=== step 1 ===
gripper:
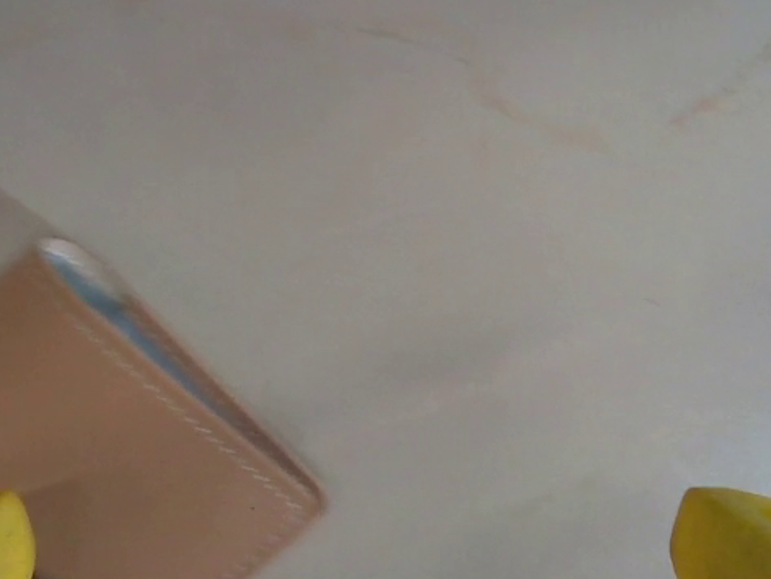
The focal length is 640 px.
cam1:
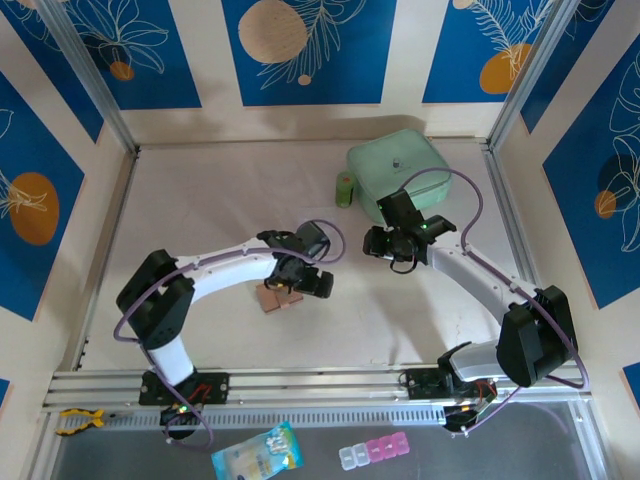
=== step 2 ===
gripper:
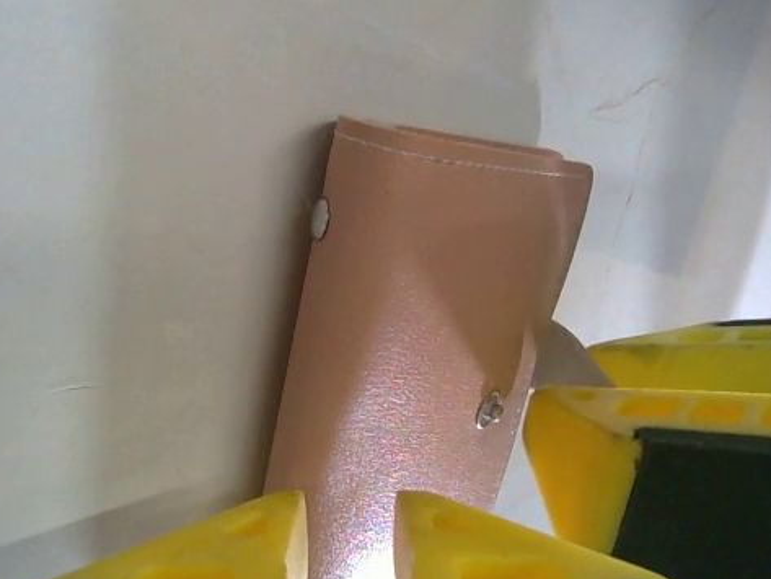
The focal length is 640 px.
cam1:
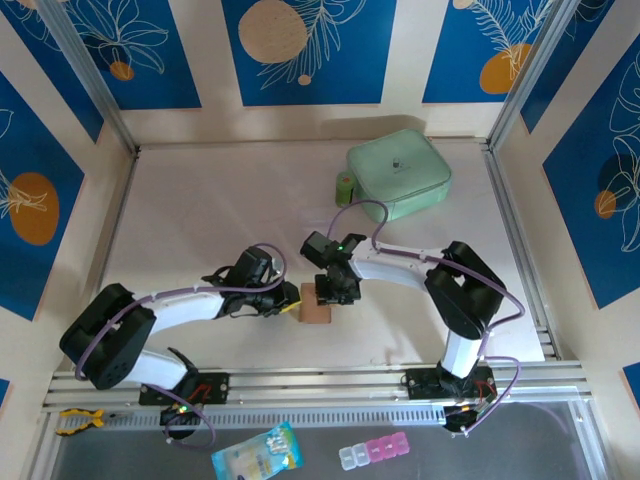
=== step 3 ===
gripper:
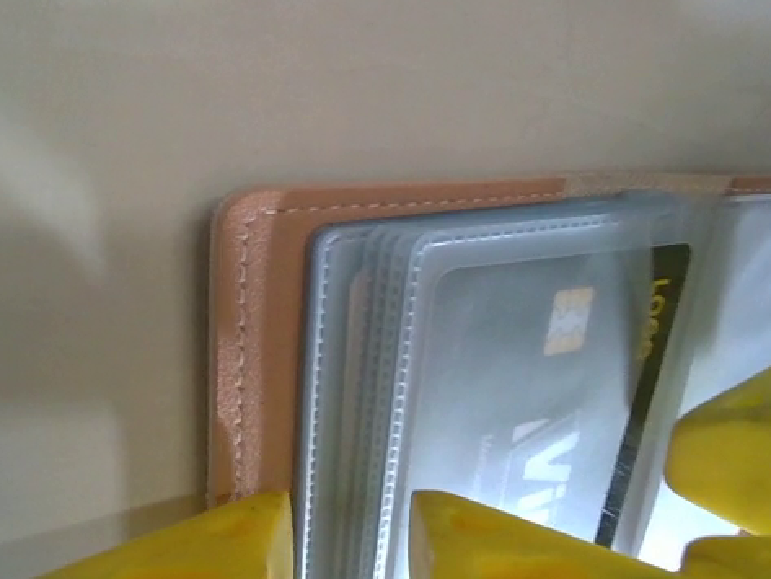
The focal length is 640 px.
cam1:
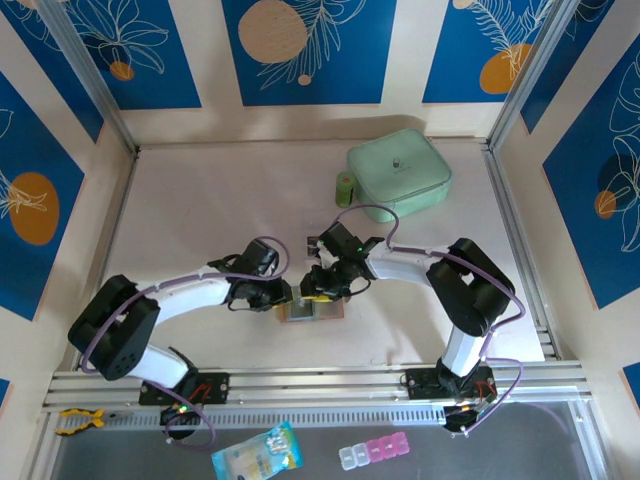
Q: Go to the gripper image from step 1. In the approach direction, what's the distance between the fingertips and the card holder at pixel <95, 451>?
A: 17 mm
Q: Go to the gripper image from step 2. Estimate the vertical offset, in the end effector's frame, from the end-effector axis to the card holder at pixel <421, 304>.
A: Up by 21 mm
